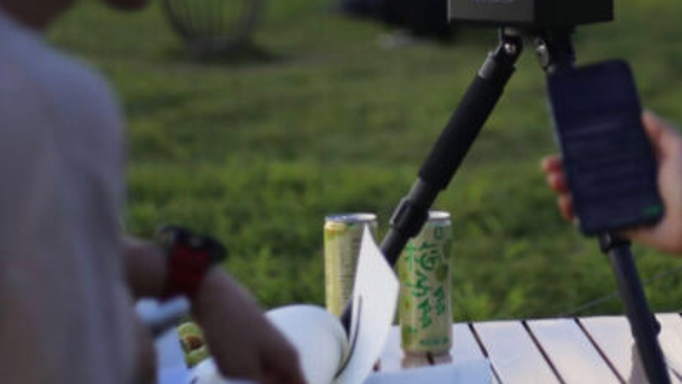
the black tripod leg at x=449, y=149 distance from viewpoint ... 259cm.
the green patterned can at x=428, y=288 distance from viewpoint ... 264cm.
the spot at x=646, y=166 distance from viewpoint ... 203cm.
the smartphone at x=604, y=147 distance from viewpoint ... 202cm.
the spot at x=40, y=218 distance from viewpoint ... 157cm.
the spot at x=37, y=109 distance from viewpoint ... 157cm.
